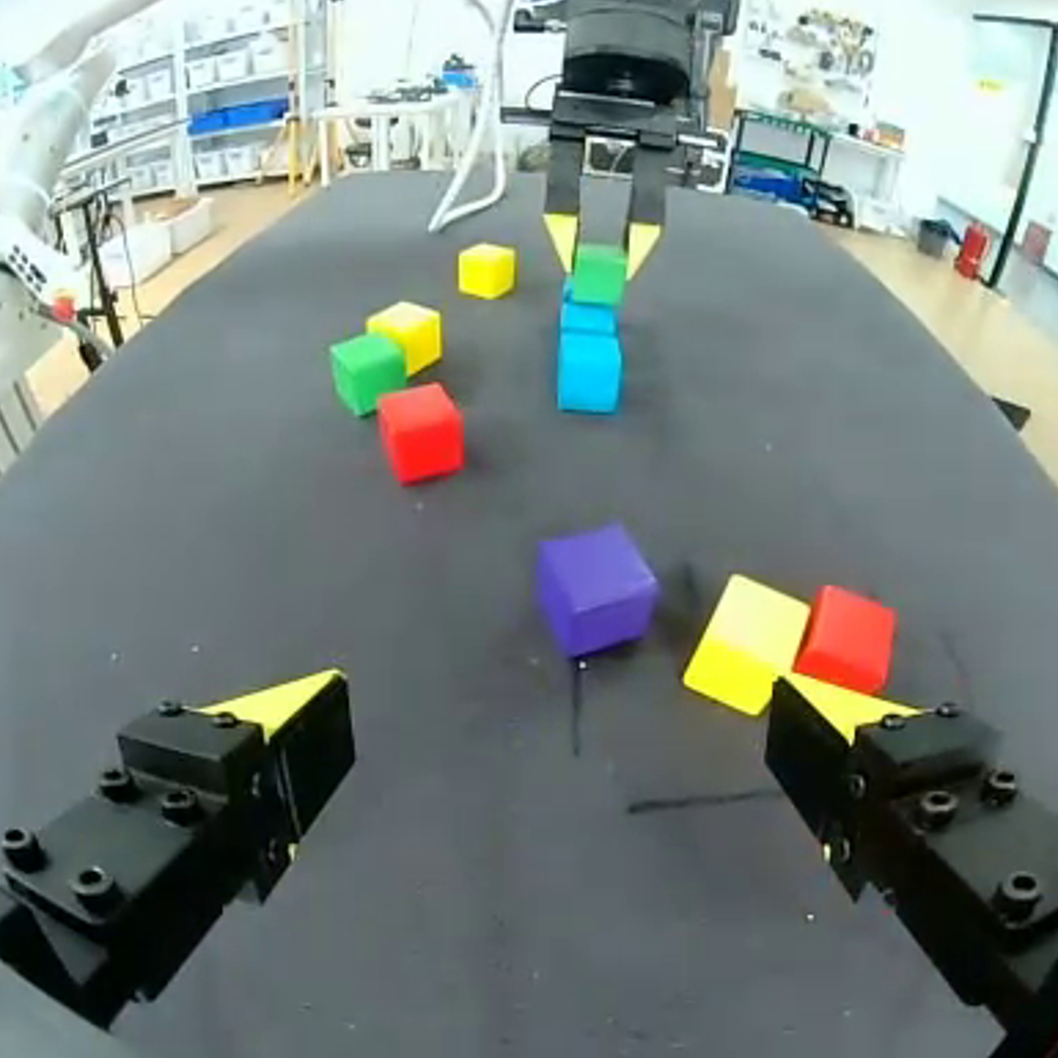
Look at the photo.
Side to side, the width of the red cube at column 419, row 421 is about 3.3 cm.
